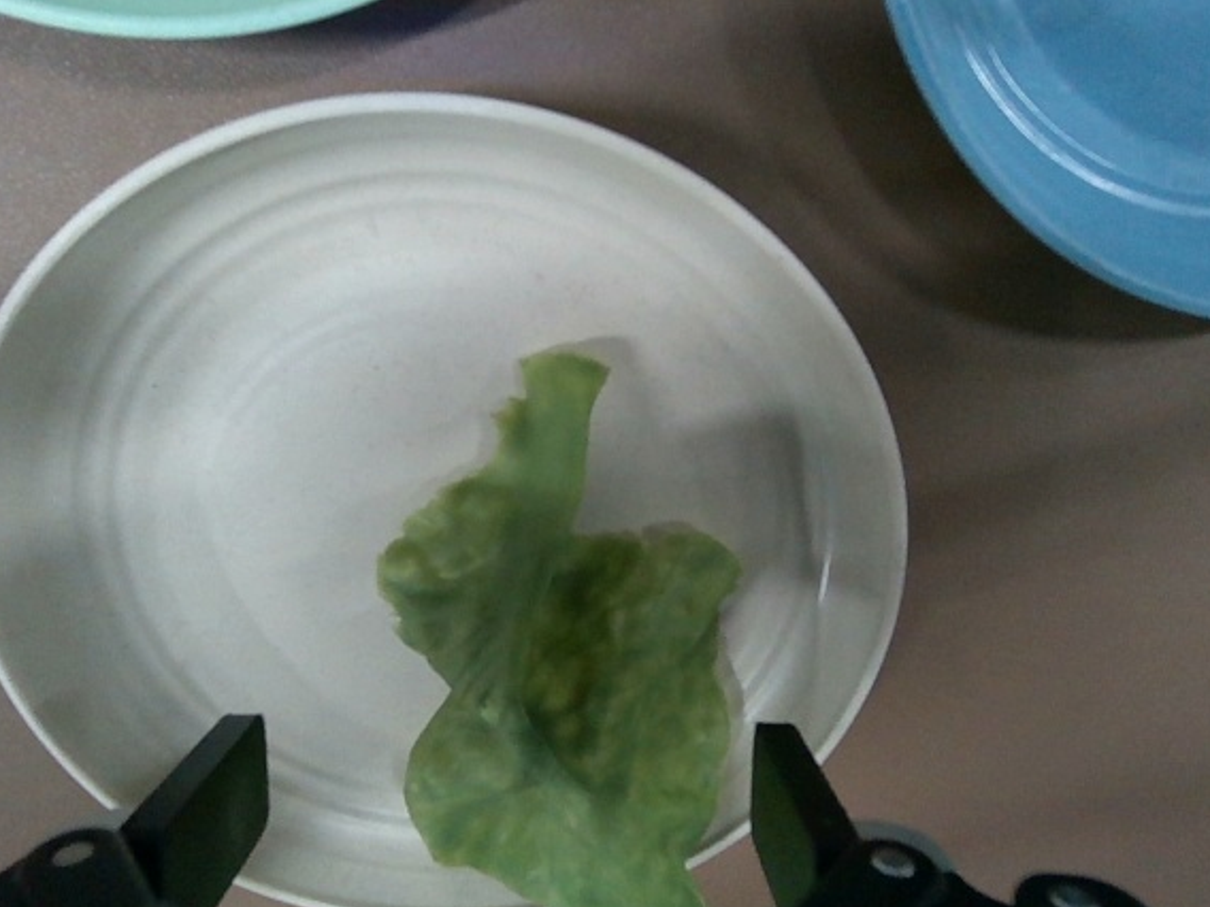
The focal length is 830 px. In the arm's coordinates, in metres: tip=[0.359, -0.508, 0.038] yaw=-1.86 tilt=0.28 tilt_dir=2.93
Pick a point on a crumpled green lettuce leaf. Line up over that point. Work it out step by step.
Crumpled green lettuce leaf: pixel (557, 720)
Going straight down, the gripper lands at: (511, 746)
Error right in the image ~ 0.010 m
Error up in the image ~ 0.003 m
Image right, in the arm's axes = (cos(yaw), sin(yaw)) = (cos(-1.86), sin(-1.86)) = (-0.285, -0.958)
Image up, in the arm's axes = (-sin(yaw), cos(yaw)) = (0.958, -0.285)
Move = error right * image right + error up * image up = 0.010 * (-0.285, -0.958) + 0.003 * (0.958, -0.285) = (0.000, -0.010) m
Target = tip + move = (0.359, -0.508) + (0.000, -0.010) = (0.359, -0.518) m
Length of the move = sqrt(0.000**2 + (-0.010)**2) = 0.010 m
Lined up to begin with (within 0.02 m)? 0.010 < 0.02, so yes
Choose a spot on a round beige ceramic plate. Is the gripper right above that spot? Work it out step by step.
Round beige ceramic plate: pixel (197, 420)
Going straight down, the gripper lands at: (511, 746)
Error right in the image ~ -0.068 m
Error up in the image ~ 0.059 m
Image right, in the arm's axes = (cos(yaw), sin(yaw)) = (cos(-1.86), sin(-1.86)) = (-0.285, -0.958)
Image up, in the arm's axes = (-sin(yaw), cos(yaw)) = (0.958, -0.285)
Move = error right * image right + error up * image up = -0.068 * (-0.285, -0.958) + 0.059 * (0.958, -0.285) = (0.076, 0.048) m
Target = tip + move = (0.359, -0.508) + (0.076, 0.048) = (0.435, -0.460) m
Length of the move = sqrt(0.076**2 + 0.048**2) = 0.090 m
Lined up (within 0.02 m)? 0.090 >= 0.02, so no
